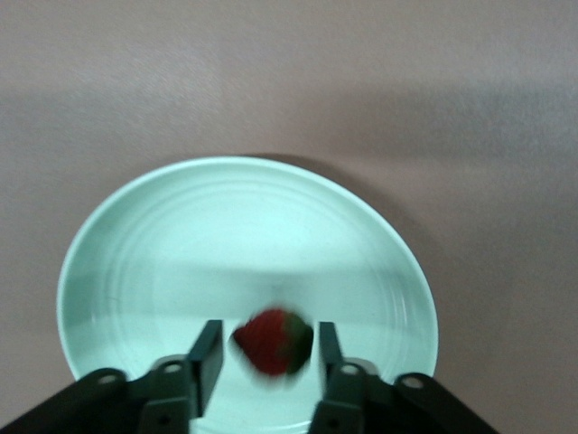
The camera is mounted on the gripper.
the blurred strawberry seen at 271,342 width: 1.3in
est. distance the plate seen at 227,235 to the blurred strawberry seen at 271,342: 2.4in
